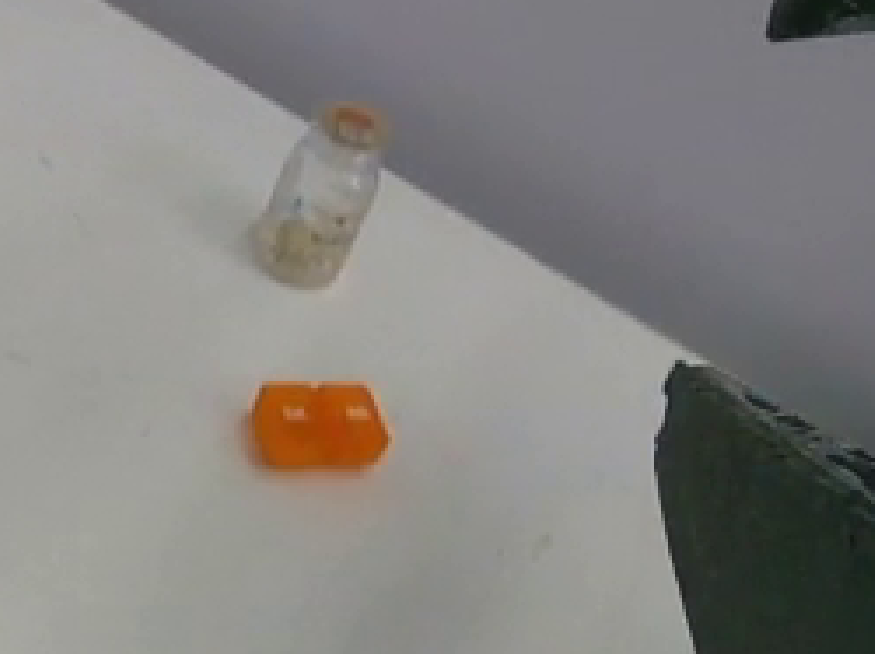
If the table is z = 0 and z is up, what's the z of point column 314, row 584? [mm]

0 millimetres

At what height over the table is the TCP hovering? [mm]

367 millimetres

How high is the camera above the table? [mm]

473 millimetres

